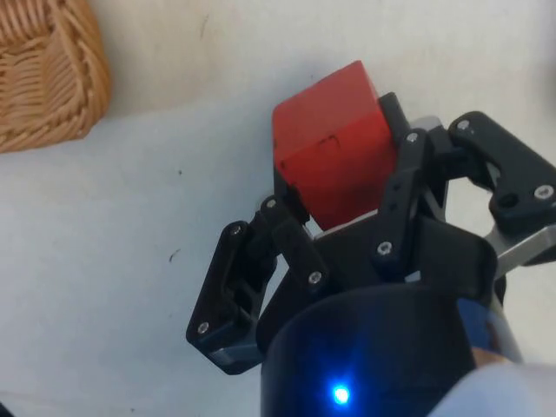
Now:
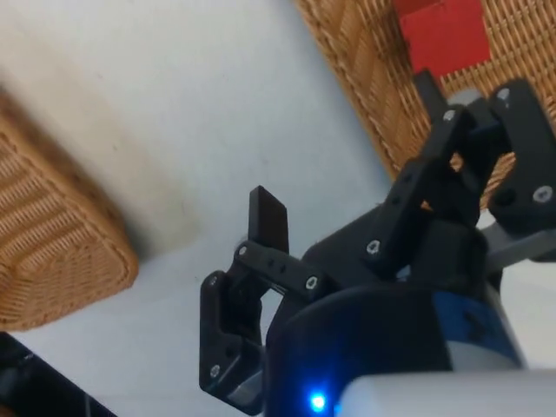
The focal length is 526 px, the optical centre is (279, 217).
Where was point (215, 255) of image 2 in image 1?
[227, 139]
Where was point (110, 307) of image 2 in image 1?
[11, 190]
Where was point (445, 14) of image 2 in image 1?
out of view
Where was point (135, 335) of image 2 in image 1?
[40, 248]
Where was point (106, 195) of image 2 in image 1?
out of view
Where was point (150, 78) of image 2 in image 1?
out of view
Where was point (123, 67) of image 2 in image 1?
out of view
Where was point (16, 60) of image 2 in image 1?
out of view
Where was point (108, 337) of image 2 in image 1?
out of view
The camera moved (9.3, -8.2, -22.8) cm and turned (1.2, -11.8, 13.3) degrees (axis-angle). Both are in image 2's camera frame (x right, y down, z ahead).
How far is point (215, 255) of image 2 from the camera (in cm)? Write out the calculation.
Same point in image 1: (227, 139)
Lens distortion: small
With the camera's turn undone = (227, 139) rotated by (-1.2, 11.8, -13.3) degrees = (319, 152)
Parallax in x = 319 - 215 = 104 px
Pixels from centre = 319 - 279 = 40 px
Depth = (focal length * move right - pixels from centre * move ahead) / parallax = (526 * 9.3 - 40 * (-22.8)) / 104 = (4891.8 - (-912)) / 104 = 5803.8 / 104 = 55.8 cm
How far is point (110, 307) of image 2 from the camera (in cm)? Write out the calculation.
Same point in image 1: (11, 190)
Lens distortion: small
With the camera's turn undone = (11, 190) rotated by (-1.2, 11.8, -13.3) degrees = (137, 248)
Parallax in y = 248 - 307 = -59 px
Pixels from centre = 248 - 217 = 31 px
Depth = (focal length * move down - pixels from centre * move ahead) / parallax = (526 * (-8.2) - 31 * (-22.8)) / (-59) = (-4313.2 - (-706.8)) / (-59) = -3606.4 / (-59) = 61.1 cm
